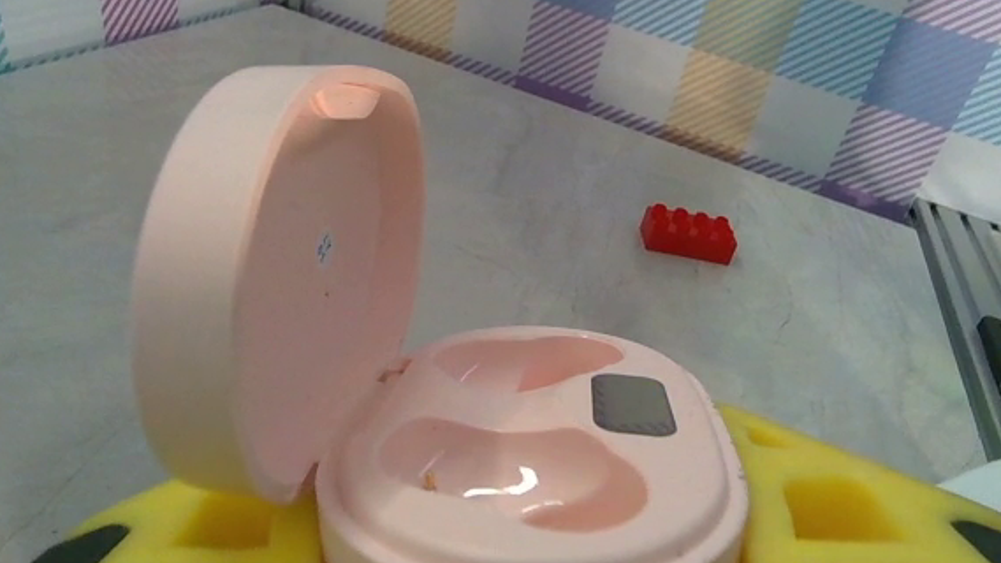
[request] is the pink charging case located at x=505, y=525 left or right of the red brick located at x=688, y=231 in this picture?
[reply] left
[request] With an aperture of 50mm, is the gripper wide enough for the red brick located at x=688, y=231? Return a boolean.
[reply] true
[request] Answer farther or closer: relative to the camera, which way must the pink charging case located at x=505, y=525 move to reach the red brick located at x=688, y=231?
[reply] farther
